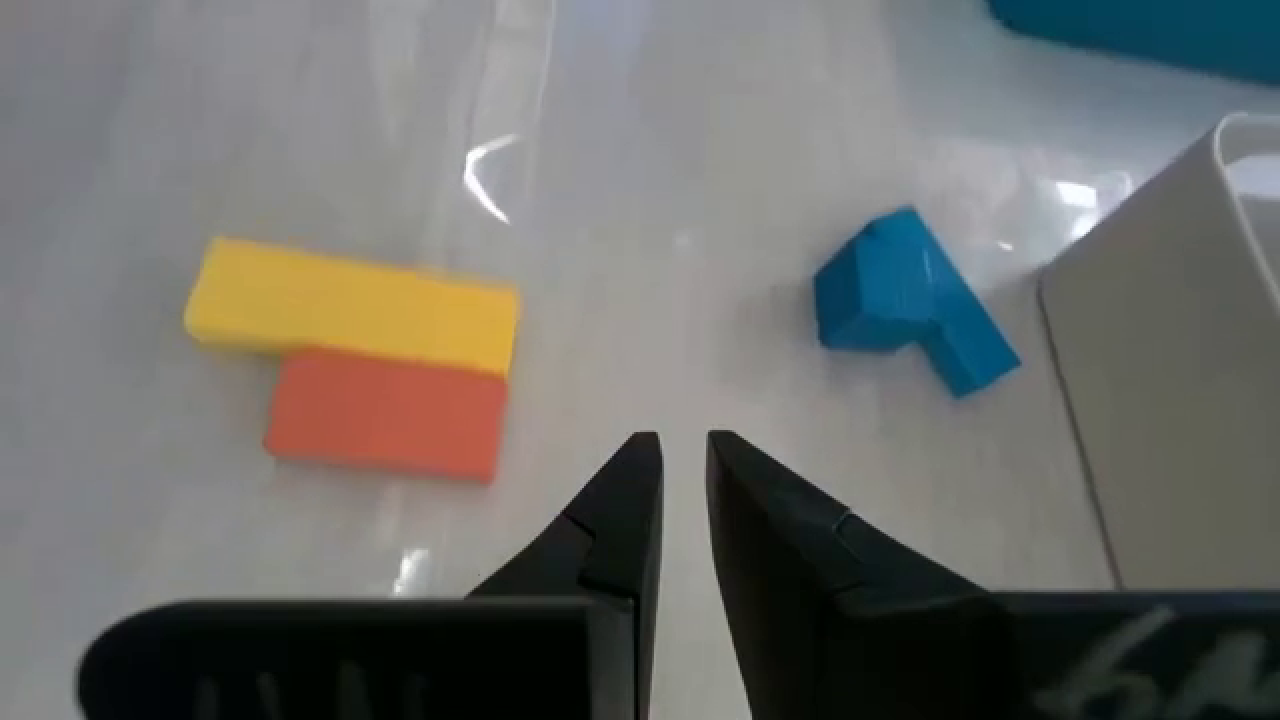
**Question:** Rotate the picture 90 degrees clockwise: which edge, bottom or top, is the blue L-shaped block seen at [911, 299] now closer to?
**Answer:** bottom

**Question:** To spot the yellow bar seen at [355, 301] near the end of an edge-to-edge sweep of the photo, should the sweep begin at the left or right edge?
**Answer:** right

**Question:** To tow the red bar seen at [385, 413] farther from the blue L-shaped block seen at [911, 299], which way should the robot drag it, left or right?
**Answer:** left

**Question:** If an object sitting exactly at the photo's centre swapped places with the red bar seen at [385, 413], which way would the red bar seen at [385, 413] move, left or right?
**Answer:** right

